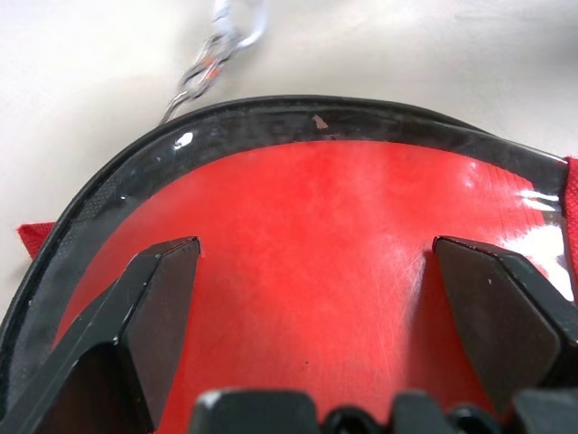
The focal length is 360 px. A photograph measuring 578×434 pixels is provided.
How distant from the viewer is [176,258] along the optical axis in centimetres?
8.8

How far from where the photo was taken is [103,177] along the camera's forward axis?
12.2 centimetres

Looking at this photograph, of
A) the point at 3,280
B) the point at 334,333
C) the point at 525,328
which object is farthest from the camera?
the point at 3,280

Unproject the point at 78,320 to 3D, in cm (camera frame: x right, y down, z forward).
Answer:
(-3.7, 1.7, 6.2)

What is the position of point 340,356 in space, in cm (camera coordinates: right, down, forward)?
(1.3, 3.5, 9.2)

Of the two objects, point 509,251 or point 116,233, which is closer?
point 509,251

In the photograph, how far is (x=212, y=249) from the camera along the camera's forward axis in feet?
0.357

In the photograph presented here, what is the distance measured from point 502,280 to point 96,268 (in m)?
0.107

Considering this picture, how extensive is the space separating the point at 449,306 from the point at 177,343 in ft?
0.232

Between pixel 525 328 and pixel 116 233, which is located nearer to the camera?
pixel 525 328

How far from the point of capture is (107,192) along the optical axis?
120mm

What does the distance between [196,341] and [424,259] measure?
68mm

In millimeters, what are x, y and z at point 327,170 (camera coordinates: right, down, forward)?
(13, -18, 123)

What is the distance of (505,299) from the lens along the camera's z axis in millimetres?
70

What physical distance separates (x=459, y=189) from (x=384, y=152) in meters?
0.028

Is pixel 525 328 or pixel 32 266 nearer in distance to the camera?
pixel 525 328

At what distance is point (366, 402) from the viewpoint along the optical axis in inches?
3.36

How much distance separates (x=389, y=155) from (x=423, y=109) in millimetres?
23

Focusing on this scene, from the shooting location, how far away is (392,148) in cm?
12.6

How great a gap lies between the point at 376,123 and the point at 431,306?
69 mm

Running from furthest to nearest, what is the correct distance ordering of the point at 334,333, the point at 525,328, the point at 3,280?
the point at 3,280
the point at 334,333
the point at 525,328

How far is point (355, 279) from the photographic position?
4.02 inches

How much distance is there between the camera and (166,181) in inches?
4.88
